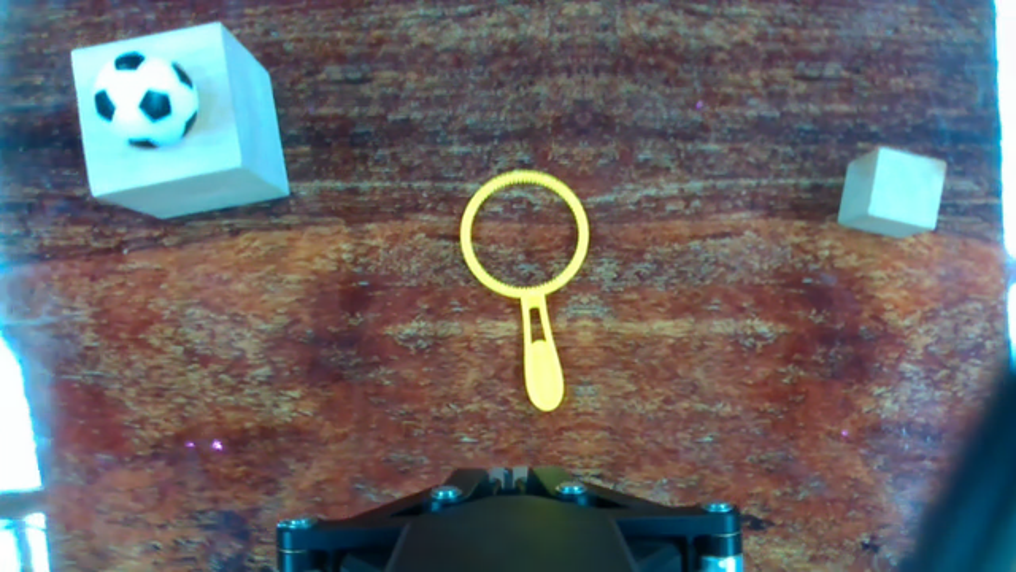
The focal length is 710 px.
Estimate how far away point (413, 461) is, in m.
0.33
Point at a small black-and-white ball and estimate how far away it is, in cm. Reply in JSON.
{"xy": [146, 92], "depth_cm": 24.8}
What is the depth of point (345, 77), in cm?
34.1
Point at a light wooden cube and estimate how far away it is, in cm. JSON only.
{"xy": [219, 172], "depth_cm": 27.9}
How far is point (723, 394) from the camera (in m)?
0.33
